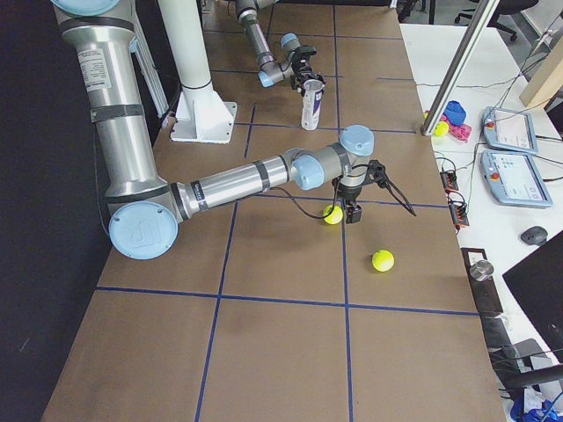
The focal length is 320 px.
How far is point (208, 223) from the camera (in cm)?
117.6
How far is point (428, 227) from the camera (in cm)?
116.5
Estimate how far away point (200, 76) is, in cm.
124.1
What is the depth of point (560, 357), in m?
0.88
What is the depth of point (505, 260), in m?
1.20
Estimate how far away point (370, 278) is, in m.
1.06
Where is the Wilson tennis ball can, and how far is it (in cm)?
(313, 88), 134.5 cm
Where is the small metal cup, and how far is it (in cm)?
(483, 270), 108.1 cm
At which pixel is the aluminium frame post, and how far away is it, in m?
(484, 15), 1.020 m
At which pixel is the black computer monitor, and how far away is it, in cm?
(537, 282), 88.2 cm
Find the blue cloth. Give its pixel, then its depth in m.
(456, 113), 1.648 m
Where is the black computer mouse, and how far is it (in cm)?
(537, 236), 122.3 cm
